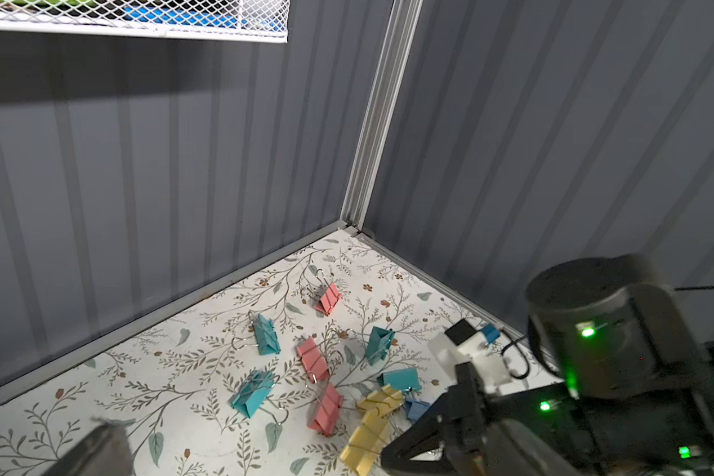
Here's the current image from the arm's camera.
[INFO] TCP lateral offset to the pale yellow binder clip at pixel 367,440: 6.8 cm right
[INFO] the teal binder clip at pixel 379,343 offset from gripper (L/R): 9.9 cm right
[INFO] sideways alignment to the blue clip at pixel 255,388: 5.2 cm left
